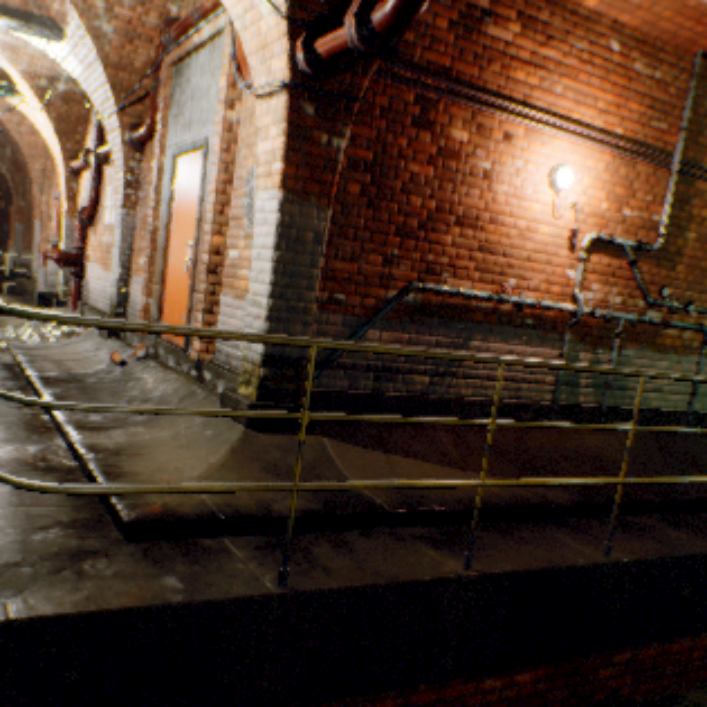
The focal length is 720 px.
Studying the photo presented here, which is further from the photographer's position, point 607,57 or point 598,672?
point 607,57

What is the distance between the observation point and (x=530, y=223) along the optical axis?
7.13 m

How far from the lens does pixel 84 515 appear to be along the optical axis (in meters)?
4.33

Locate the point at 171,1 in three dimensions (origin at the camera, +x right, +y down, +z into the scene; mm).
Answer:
(-2157, -4103, 8757)

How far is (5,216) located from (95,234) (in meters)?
16.7

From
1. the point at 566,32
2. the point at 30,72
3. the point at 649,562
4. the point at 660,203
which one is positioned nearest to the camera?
the point at 649,562

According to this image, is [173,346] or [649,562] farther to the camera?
[173,346]

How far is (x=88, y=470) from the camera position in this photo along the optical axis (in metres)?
5.03

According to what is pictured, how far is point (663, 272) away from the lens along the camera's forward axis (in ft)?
26.9

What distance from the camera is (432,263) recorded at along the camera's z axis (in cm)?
662

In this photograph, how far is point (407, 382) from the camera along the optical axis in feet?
21.9

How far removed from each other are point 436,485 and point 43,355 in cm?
744

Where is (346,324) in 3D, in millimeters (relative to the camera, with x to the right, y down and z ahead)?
(-68, -228, 6265)

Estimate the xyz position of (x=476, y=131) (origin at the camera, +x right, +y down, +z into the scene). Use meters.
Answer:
(1.09, -1.96, 6.66)

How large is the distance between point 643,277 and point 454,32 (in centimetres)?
341

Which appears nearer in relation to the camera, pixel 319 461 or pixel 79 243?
pixel 319 461

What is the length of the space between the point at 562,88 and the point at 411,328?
272 cm

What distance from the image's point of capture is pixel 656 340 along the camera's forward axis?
8325 millimetres

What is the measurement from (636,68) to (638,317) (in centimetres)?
251

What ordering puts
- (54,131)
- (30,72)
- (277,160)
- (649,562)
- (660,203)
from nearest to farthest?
(649,562) < (277,160) < (660,203) < (30,72) < (54,131)

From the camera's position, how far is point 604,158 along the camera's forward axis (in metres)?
7.49

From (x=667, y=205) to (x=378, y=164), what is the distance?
358cm

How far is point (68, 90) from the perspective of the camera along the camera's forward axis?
13.2 metres
